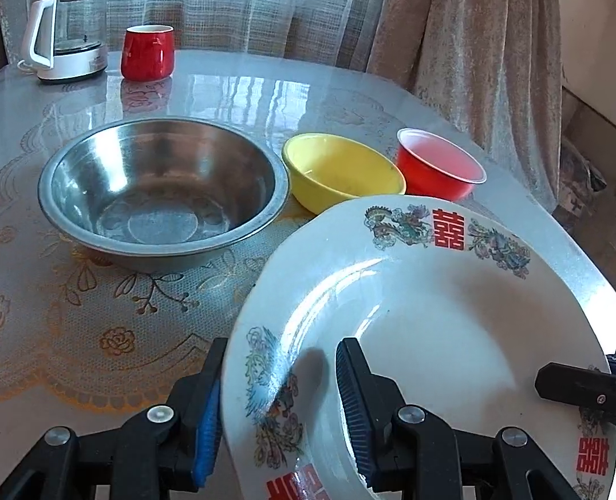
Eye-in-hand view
- estimated depth of the point at (480, 388): 14.9 cm
- distance camera to the point at (35, 81): 42.7 cm
- camera proximity the point at (296, 292) vs the point at (220, 403): the point at (220, 403)
- 3D dist the point at (43, 219) to the point at (220, 403): 24.4 cm
- camera depth of the point at (511, 96): 103.7 cm
- farther item, the point at (43, 219) vs the point at (132, 347): the point at (43, 219)
- distance the point at (480, 388) to the point at (35, 81): 72.7 cm
- the point at (132, 347) / the point at (296, 292) distance: 11.9 cm
